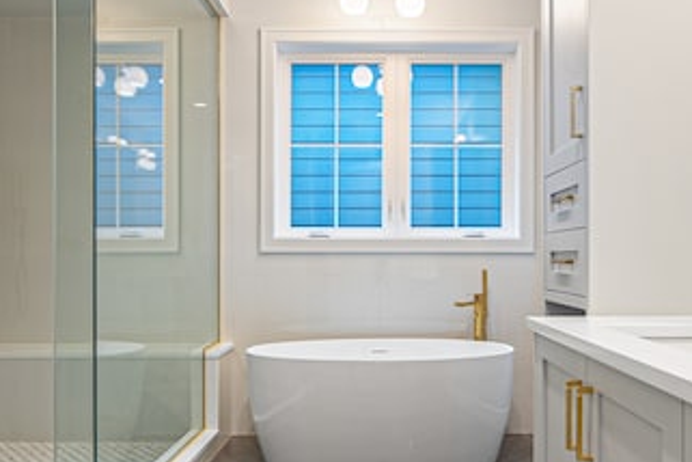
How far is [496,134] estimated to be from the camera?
4259mm

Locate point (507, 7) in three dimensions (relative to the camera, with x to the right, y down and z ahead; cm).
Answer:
(93, -128, 413)

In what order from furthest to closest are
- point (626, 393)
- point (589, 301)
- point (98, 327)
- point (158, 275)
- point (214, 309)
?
point (214, 309), point (158, 275), point (98, 327), point (589, 301), point (626, 393)

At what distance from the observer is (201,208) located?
3.74 metres

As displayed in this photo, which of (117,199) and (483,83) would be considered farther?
(483,83)

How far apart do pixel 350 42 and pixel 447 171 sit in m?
0.94

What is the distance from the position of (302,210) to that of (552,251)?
2.33 meters

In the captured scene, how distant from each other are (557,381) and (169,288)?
6.84 ft

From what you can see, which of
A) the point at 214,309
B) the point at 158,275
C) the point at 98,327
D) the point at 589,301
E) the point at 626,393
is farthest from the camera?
the point at 214,309

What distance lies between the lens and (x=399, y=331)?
13.3ft

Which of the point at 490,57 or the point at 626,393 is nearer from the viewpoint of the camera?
the point at 626,393

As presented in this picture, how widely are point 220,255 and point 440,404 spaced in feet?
5.16

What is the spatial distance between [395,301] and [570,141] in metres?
2.23

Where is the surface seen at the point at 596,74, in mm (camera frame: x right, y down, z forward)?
(633, -393, 1794)

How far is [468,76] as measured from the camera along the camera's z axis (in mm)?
4270

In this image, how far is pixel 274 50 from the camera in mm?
4212

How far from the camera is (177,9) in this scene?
3376 millimetres

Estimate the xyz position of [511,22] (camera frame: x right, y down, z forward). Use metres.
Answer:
(0.96, -1.19, 4.12)

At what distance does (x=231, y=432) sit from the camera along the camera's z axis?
13.3 feet

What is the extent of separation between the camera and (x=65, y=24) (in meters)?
2.41

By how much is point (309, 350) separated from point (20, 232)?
1.63 m

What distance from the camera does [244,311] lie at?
409 centimetres

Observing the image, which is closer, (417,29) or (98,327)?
(98,327)
